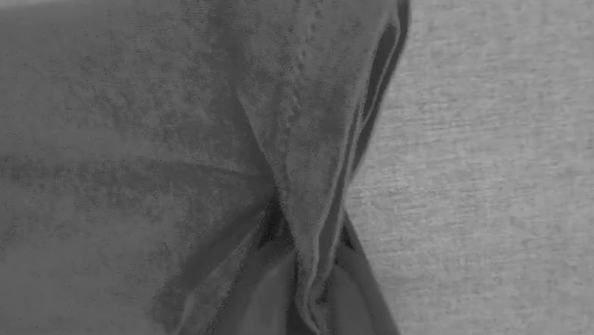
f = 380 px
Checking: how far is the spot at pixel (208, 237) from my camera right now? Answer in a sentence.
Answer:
Seen from the camera, the spot at pixel (208, 237) lies at a depth of 10.1cm.
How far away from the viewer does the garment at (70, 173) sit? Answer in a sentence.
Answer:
From the viewpoint of this photo, the garment at (70, 173) is 9.6cm away.
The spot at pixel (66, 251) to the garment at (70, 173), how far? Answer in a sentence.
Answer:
The spot at pixel (66, 251) and the garment at (70, 173) sit about 2.2cm from each other.
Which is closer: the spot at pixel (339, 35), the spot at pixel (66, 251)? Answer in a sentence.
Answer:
Of the spot at pixel (339, 35) and the spot at pixel (66, 251), nearest the camera position is the spot at pixel (339, 35).
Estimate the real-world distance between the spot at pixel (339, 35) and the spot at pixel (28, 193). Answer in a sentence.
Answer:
The distance of the spot at pixel (339, 35) from the spot at pixel (28, 193) is about 8.9cm.
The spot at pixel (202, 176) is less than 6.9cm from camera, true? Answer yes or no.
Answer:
no
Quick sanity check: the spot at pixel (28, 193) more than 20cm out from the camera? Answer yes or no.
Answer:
no
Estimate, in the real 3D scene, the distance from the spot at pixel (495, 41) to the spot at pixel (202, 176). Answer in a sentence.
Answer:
Taking depth into account, the spot at pixel (495, 41) and the spot at pixel (202, 176) are 8.7cm apart.
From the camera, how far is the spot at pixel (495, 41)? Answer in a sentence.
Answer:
The spot at pixel (495, 41) lies at roughly 10.2cm from the camera.
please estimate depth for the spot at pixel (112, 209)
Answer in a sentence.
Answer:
The distance between the lens and the spot at pixel (112, 209) is 9.9cm.
